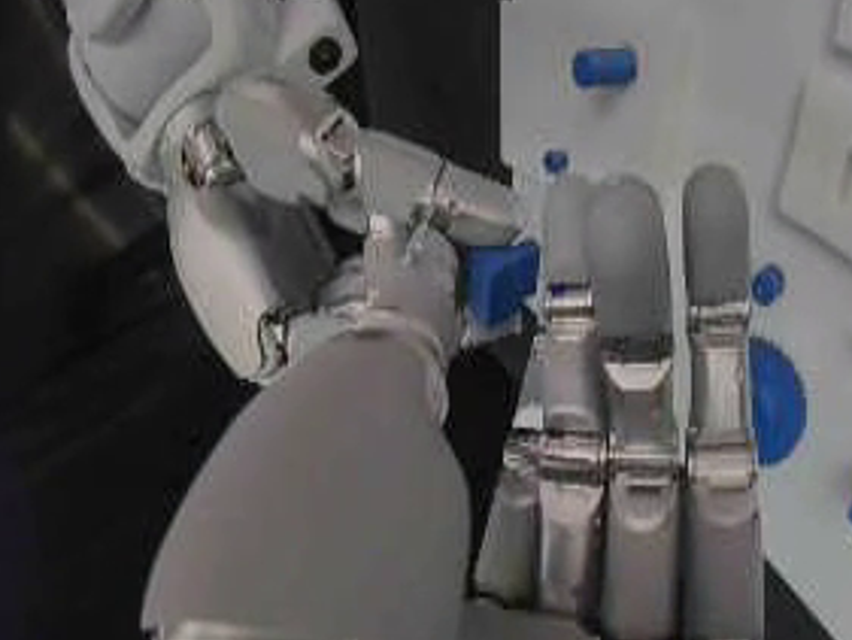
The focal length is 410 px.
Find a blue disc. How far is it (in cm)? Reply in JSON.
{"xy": [780, 410], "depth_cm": 17.3}
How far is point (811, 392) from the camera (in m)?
0.167
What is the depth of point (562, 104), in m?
0.244
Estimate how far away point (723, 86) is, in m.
0.159
